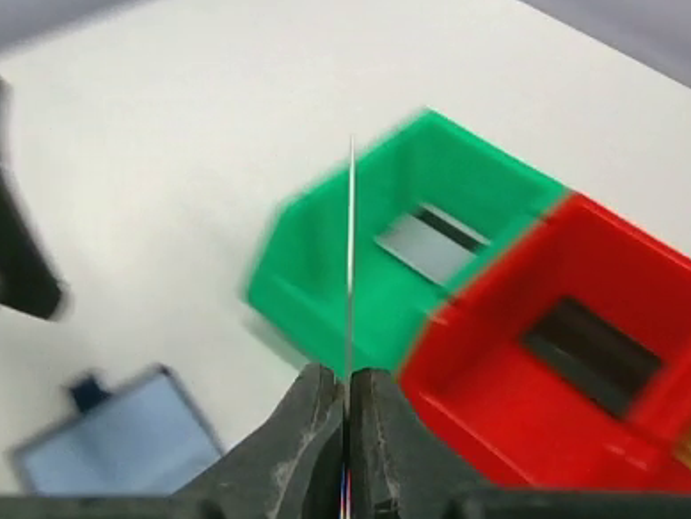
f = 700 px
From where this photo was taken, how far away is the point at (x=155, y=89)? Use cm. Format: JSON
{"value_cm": 63.8}

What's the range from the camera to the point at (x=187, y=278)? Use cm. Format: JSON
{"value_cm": 49.0}

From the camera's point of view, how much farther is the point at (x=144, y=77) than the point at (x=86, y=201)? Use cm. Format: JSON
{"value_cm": 10.8}

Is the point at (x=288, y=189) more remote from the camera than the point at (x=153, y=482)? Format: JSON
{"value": true}

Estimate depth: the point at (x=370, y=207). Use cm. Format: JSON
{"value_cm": 48.8}

